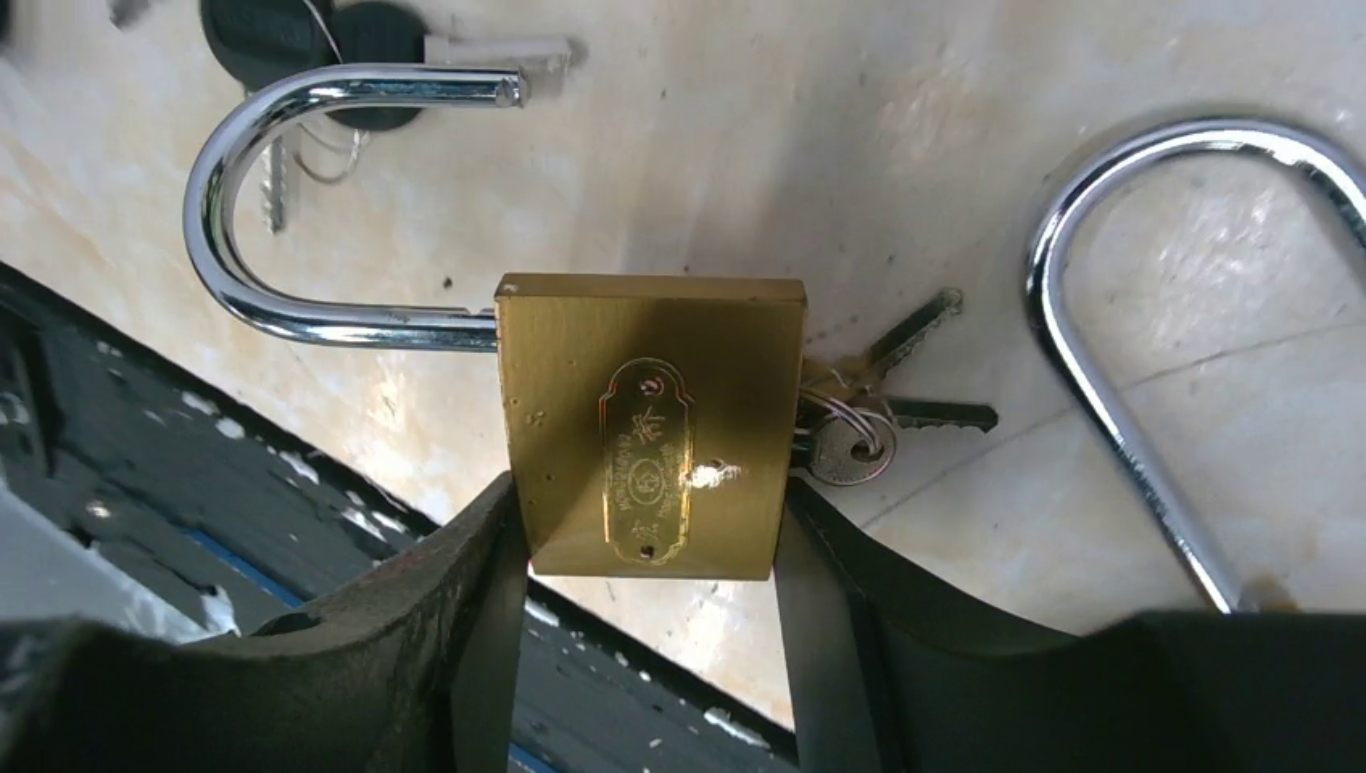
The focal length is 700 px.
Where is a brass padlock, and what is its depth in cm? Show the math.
Position in the image: (646, 361)
Edges: (507, 422), (792, 430)
Size in the image = sqrt((792 - 507)**2 + (430 - 422)**2) = 285 px
Actual size ~ 4.8 cm
Depth = focal length * actual size / size in the image = 700 * 4.8 / 285 = 11.8 cm
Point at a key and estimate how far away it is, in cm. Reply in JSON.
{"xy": [263, 33], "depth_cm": 15.1}
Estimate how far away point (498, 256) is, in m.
0.16
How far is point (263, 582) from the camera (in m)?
0.25
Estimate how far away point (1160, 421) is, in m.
0.12
